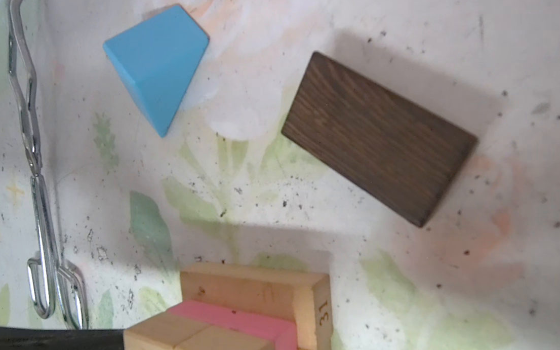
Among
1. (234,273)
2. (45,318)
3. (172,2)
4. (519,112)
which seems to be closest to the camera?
(519,112)

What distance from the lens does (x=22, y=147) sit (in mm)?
284

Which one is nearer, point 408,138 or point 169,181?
point 408,138

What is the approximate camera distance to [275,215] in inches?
5.90

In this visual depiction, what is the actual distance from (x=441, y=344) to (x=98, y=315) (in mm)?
225

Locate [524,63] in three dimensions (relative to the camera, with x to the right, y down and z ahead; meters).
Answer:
(0.071, -0.030, 0.096)

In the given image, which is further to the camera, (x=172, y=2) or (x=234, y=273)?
(x=172, y=2)

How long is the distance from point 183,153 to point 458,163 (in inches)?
5.22

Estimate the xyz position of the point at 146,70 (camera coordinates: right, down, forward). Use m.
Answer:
(-0.057, -0.041, 0.156)

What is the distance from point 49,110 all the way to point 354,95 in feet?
0.761

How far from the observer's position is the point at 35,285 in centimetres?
28.6

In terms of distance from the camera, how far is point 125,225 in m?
0.214

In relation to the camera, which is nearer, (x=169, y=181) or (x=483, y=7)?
(x=483, y=7)

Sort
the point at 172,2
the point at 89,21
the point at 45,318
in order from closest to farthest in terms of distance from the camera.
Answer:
the point at 172,2, the point at 89,21, the point at 45,318

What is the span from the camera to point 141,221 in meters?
0.205

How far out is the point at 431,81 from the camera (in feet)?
0.365

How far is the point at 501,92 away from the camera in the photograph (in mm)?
100

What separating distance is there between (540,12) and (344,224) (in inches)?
3.37

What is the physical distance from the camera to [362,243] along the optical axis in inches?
5.00

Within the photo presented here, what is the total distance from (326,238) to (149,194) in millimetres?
111

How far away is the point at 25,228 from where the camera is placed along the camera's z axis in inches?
11.59

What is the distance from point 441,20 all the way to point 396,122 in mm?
35

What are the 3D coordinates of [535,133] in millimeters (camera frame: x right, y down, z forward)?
(75, -11, 95)
